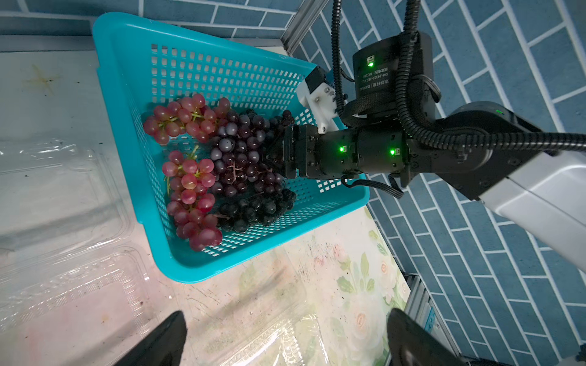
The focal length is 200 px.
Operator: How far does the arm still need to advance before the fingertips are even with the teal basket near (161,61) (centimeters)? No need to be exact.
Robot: ~23 centimeters
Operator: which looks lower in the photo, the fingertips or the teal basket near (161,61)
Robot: The fingertips
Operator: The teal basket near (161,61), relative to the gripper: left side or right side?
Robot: Left
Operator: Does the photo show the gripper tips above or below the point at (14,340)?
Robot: Above
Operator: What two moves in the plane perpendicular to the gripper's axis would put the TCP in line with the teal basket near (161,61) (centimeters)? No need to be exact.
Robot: 15 centimeters to the left / 11 centimeters up
